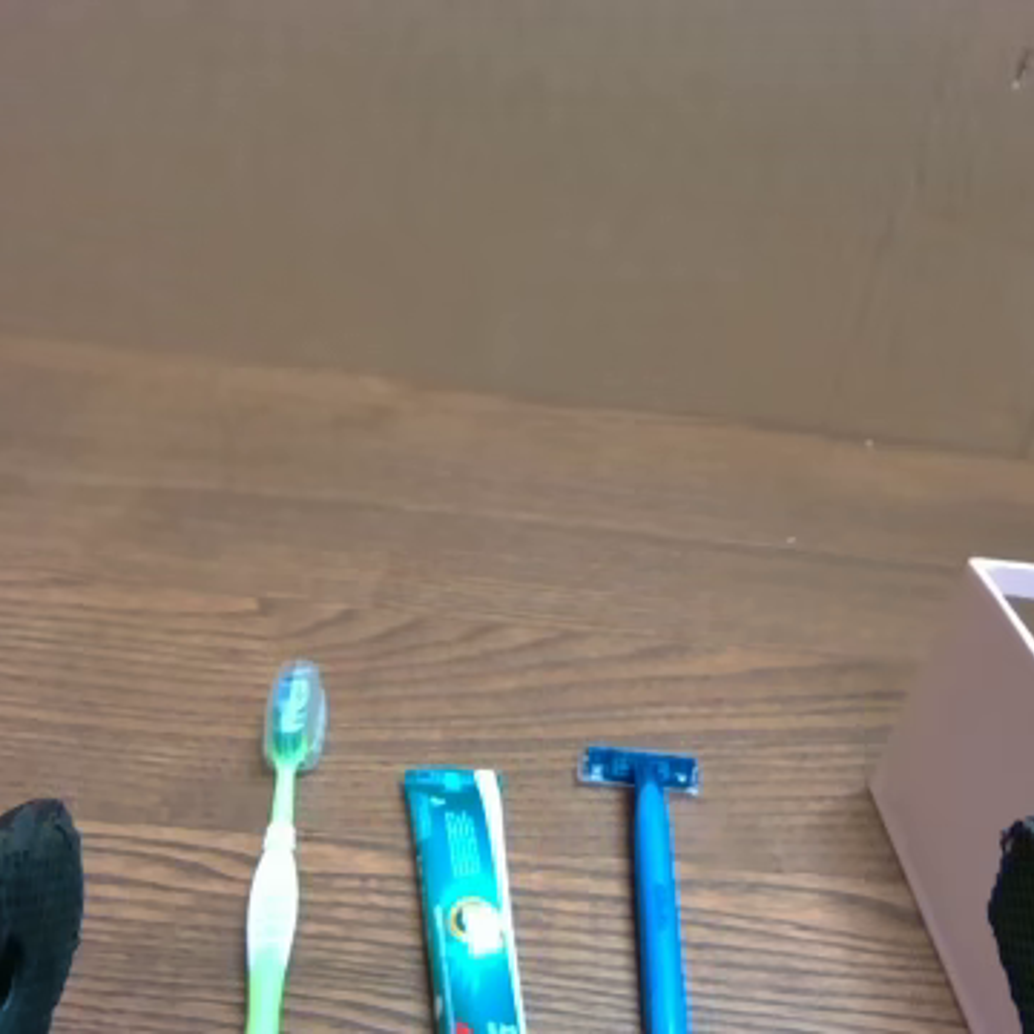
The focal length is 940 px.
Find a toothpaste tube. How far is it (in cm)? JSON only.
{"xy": [458, 805], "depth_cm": 30.1}
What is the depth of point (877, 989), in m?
0.28
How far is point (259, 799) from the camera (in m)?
0.30
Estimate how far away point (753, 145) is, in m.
0.54
